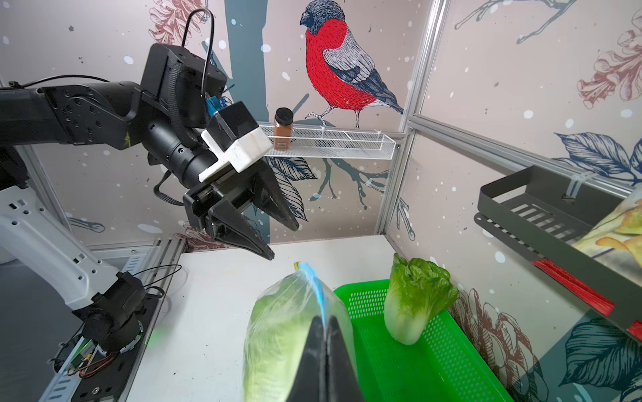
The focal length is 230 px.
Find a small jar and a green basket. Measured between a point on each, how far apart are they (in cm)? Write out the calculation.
Small jar: at (284, 118), depth ≈ 53.2 cm
Green basket: at (440, 370), depth ≈ 48.4 cm
Difference in the image plane ≈ 62.4 cm
Depth difference = 53.2 − 48.4 = 4.8 cm
Distance = √(difference in the image plane² + depth difference²) = √(62.4² + 4.8²) = 62.6 cm
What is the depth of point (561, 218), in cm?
36.4
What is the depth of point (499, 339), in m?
0.524
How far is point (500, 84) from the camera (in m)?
0.500
